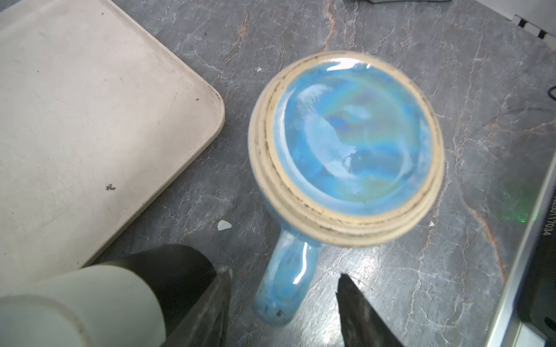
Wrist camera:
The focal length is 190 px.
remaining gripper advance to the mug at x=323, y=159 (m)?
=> That'd be 0.008 m.
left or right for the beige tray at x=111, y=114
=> Easy: left.
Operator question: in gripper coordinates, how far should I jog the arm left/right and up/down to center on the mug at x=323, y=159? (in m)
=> The gripper should go 0.016 m to the right and 0.057 m up.
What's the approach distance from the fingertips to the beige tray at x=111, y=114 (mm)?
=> The beige tray at x=111, y=114 is 140 mm ahead.
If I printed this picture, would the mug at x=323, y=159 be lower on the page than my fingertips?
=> No.
